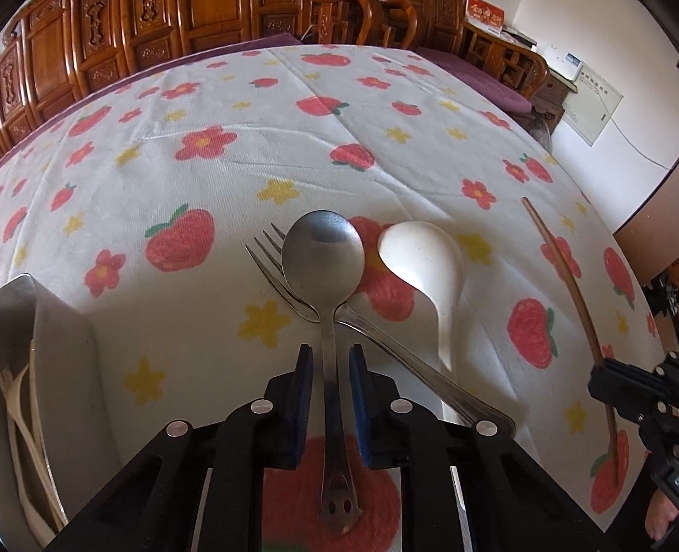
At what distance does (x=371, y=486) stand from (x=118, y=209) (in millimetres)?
243

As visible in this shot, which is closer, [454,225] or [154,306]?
[154,306]

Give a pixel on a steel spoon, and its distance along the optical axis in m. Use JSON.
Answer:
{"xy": [324, 261], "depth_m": 0.143}

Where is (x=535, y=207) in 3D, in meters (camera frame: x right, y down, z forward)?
(0.195, -0.069, 0.221)

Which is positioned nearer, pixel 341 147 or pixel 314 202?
pixel 314 202

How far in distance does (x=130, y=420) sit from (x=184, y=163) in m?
0.189

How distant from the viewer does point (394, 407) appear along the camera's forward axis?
2.93 inches

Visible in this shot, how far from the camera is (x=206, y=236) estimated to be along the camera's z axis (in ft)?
0.512

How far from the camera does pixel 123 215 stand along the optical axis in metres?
0.157

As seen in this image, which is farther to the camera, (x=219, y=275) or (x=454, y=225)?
(x=454, y=225)

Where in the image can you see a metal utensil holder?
(68,337)

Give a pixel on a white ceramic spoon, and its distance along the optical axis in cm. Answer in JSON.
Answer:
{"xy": [426, 266], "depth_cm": 13.9}

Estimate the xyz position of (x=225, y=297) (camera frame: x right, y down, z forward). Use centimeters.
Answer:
(-6.1, 1.1, 13.9)

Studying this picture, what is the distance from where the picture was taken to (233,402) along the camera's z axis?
0.114 m

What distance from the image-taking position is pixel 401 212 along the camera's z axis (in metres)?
0.184

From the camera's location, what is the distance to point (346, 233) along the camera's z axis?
5.76 inches

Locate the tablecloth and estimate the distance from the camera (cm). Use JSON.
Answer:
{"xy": [287, 134], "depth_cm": 21.7}

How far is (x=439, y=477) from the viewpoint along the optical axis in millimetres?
48

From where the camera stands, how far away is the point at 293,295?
0.144 meters

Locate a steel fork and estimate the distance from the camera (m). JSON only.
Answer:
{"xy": [406, 355], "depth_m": 0.135}

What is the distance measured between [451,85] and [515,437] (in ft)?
1.616

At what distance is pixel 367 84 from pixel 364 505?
1.349ft
